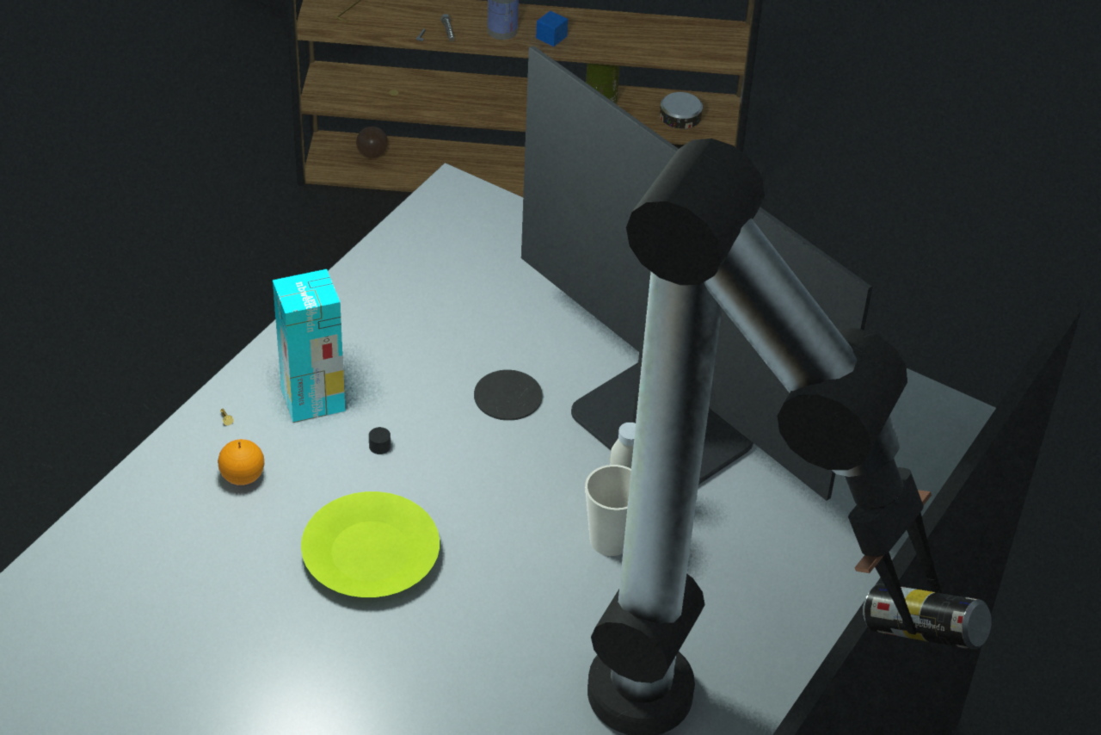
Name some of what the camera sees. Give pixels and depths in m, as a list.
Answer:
- cap [379,441]: 2.857 m
- can [930,617]: 2.232 m

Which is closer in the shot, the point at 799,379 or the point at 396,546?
the point at 799,379

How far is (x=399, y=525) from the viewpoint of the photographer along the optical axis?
9.101 feet

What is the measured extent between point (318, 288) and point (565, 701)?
2.109 feet

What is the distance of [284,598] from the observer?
2.69 m

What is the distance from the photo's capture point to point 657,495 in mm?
2286

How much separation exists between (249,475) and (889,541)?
969 mm

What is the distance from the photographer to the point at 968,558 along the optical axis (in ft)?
9.33

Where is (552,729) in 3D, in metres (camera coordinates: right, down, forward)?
(0.003, 0.440, 2.561)

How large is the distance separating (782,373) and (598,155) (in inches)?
28.20

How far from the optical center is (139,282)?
4135 millimetres

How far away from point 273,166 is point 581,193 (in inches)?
67.90

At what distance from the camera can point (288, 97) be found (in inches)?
179.81

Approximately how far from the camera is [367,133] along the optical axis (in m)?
4.38

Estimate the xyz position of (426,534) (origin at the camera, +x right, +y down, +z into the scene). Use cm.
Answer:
(-16.3, 21.8, 275.4)

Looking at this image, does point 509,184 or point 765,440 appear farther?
point 509,184

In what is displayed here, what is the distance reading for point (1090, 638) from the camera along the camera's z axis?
3.60 m

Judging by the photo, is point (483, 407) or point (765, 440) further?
point (483, 407)
